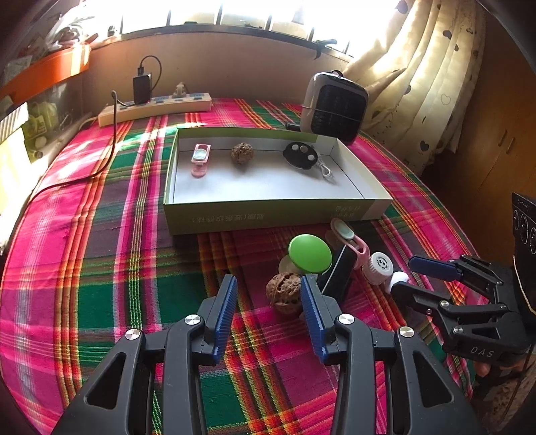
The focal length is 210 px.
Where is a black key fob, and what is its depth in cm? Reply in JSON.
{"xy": [300, 155], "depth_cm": 26.4}
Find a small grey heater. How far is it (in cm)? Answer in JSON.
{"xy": [334, 107], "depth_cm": 30.3}
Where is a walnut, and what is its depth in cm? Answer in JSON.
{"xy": [242, 152], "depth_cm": 23.3}
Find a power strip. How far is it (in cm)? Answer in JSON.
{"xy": [155, 107], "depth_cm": 32.1}
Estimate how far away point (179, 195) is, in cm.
19.3
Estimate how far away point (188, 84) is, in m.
0.439
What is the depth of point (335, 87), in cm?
27.6
